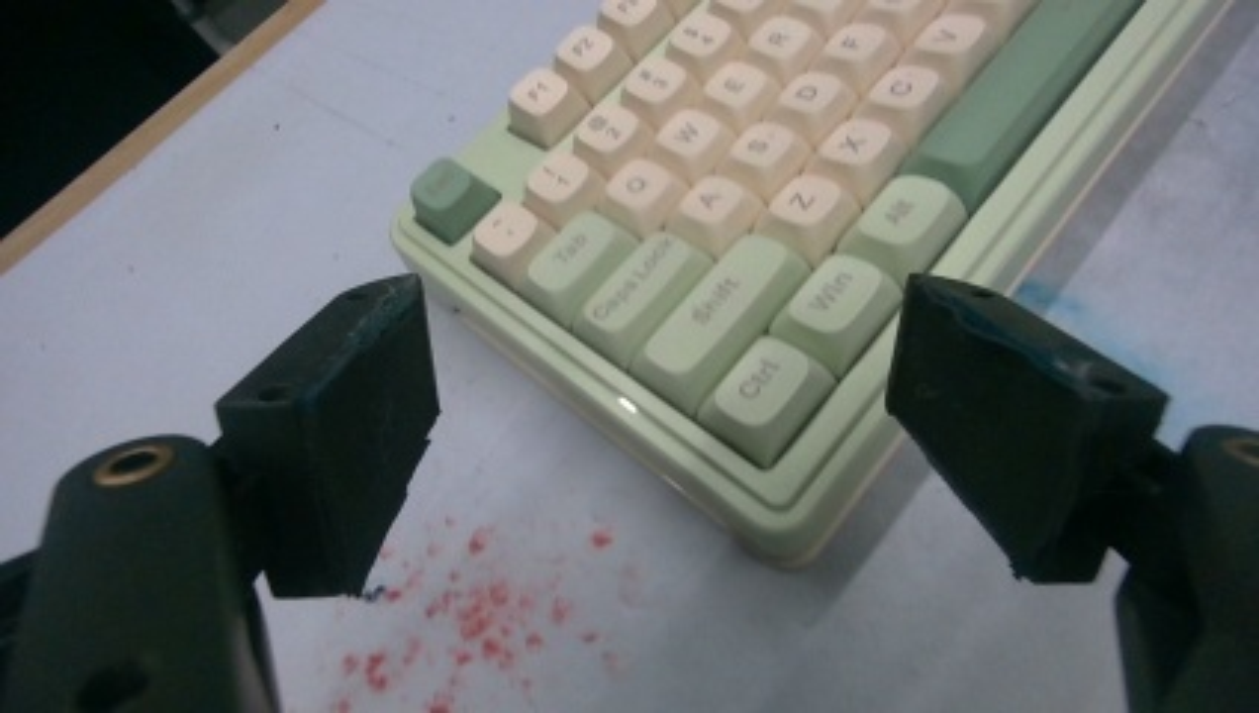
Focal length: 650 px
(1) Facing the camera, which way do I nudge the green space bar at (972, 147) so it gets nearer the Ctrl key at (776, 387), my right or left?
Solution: Right
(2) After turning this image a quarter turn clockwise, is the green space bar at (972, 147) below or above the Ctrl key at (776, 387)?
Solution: Below
